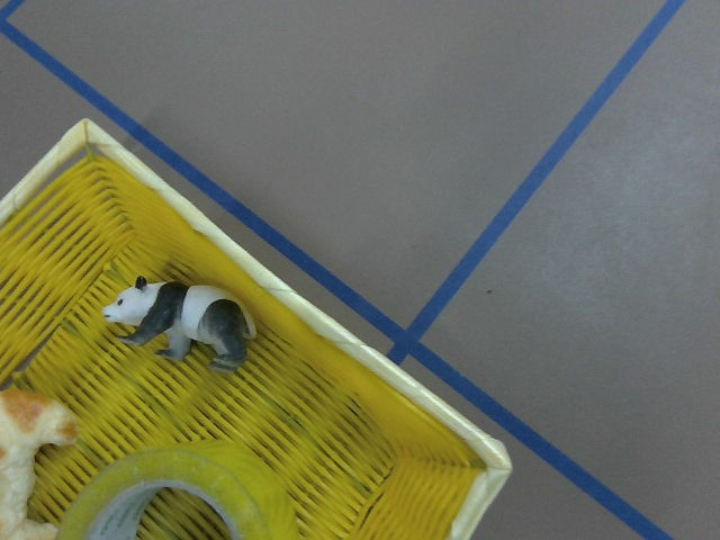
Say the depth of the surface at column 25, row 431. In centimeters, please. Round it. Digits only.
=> 28
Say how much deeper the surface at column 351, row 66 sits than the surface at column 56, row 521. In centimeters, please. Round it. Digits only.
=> 7
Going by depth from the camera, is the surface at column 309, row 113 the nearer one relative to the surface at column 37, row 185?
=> No.
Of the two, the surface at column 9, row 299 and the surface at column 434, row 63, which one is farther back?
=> surface at column 434, row 63
